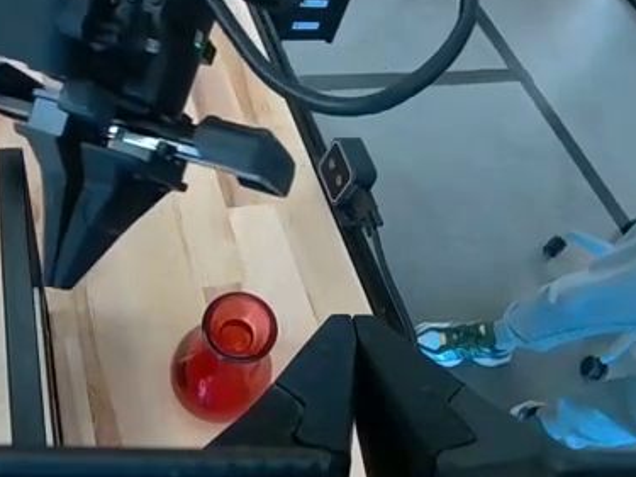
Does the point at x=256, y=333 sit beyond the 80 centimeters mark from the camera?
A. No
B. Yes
A. No
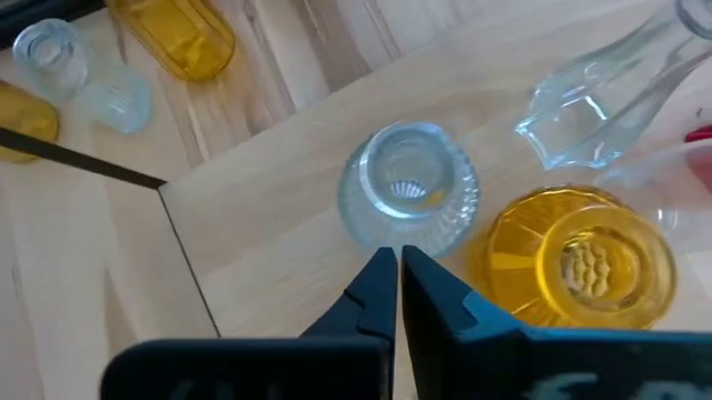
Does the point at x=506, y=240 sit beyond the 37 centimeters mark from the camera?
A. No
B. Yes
A. No
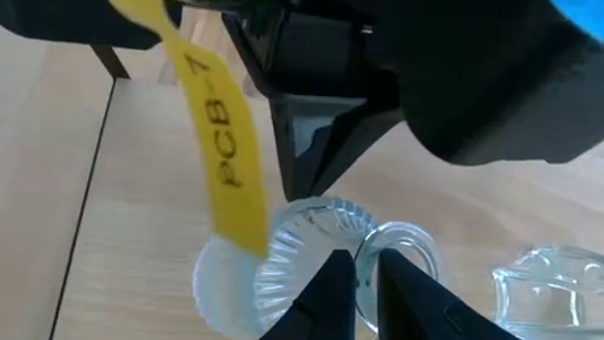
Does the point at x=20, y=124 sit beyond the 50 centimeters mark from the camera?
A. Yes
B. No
B. No
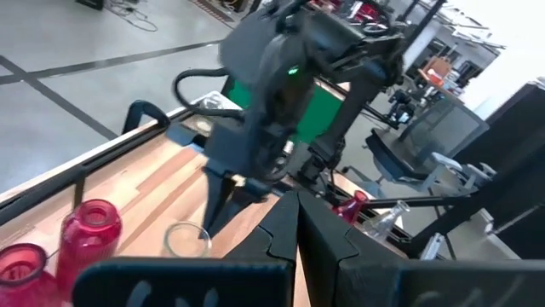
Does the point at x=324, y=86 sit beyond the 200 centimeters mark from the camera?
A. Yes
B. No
B. No
